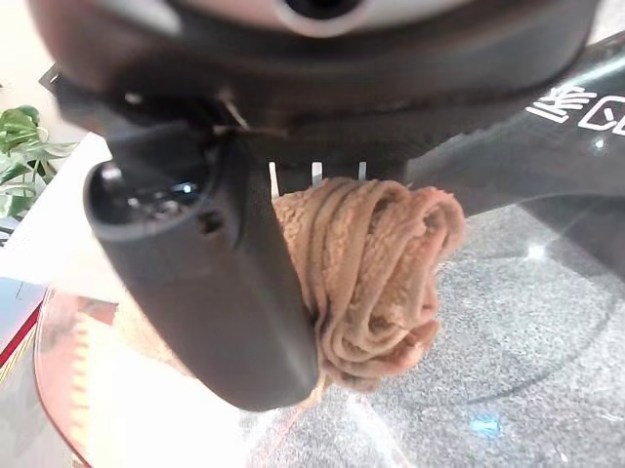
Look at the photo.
Measured from the camera, the point at 239,379 is 3.3 in away.
Seen from the camera, the point at 373,335 lies at a depth of 3.4 in.
In this image, the point at 316,377 is behind the point at 216,312 by roughly 1.0 in.
Relative to the camera, the point at 503,407 sits at a depth of 15.1 in.
The camera depth at the point at 276,241 is 2.9 in.
The distance between the lens and the point at 575,315 is 15.3 in.
From the point at 216,312 to the point at 373,335 it is 1.8 in.
